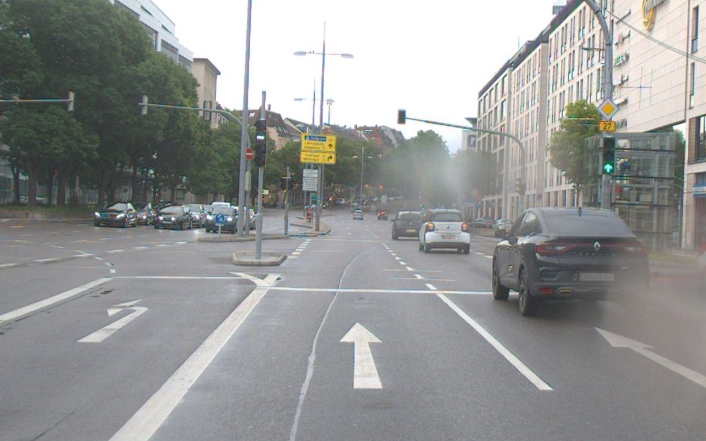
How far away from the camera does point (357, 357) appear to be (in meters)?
11.0

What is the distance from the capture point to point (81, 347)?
1140 cm

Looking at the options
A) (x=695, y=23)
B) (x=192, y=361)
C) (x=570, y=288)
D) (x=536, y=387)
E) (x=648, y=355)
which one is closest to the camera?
(x=536, y=387)

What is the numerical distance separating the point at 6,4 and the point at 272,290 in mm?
59584

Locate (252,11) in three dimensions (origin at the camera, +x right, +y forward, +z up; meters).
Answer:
(-4.75, 49.47, 9.46)

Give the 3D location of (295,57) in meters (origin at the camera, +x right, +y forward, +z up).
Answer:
(-4.17, 76.25, 11.40)

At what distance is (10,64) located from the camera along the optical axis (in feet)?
218

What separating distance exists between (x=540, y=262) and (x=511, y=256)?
2702 millimetres

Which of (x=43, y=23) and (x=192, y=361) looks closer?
(x=192, y=361)

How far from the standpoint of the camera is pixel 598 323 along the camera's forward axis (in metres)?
14.4

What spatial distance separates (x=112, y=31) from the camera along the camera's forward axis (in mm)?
71216

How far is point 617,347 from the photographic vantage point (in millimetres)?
11996

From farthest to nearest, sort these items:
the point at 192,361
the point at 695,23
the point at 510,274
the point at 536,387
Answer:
the point at 695,23 → the point at 510,274 → the point at 192,361 → the point at 536,387

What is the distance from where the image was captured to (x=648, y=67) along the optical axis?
73.3 metres

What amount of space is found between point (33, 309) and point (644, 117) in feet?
210

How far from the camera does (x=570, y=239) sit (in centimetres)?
1416

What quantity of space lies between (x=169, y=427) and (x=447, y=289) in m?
12.8

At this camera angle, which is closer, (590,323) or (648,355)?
(648,355)

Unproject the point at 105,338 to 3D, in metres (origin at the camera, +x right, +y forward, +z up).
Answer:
(-2.84, 12.09, -1.30)

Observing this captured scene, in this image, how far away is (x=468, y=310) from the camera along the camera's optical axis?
52.5 feet

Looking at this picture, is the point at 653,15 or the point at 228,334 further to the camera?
the point at 653,15

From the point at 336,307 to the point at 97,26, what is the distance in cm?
5804

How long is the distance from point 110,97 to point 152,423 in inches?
2603
